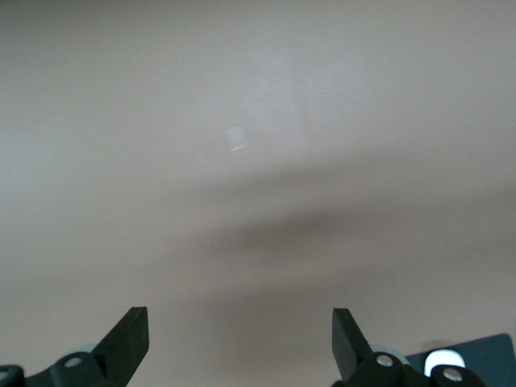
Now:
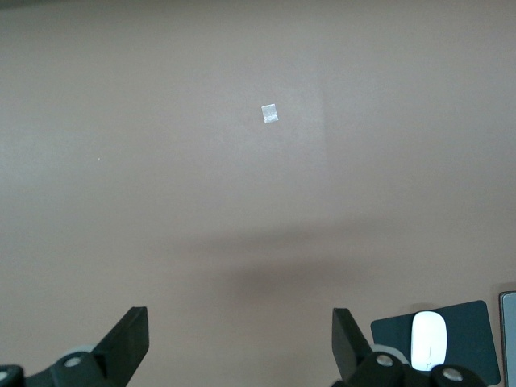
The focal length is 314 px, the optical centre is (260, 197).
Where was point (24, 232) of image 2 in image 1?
out of view
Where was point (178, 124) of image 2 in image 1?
[129, 161]
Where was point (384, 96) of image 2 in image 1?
[379, 104]
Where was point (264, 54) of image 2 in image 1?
[223, 64]
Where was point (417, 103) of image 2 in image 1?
[420, 110]
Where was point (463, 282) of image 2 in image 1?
[483, 315]
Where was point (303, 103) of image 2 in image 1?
[277, 122]
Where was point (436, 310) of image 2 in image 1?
[452, 348]
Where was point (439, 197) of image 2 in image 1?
[451, 221]
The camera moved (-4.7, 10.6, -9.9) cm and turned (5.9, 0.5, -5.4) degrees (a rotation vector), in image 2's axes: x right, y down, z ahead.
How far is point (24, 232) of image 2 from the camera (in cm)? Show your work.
Same point in image 1: out of view, so can't triangulate
Depth by eye ≈ 60.5 cm
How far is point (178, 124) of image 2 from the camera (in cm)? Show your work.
Same point in image 1: (129, 161)
Lens distortion: small
With the camera's turn undone = (129, 161) rotated by (-5.9, -0.5, 5.4) degrees = (129, 181)
Shift in y = 181 - 124 = 57 px
Pixels from centre = 181 - 197 = -16 px
Depth = (focal length * move down - pixels from centre * move ahead) / shift = (314 * 10.6 - (-16) * (-9.9)) / 57 = (3328.4 - 158.4) / 57 = 3170 / 57 = 55.6 cm
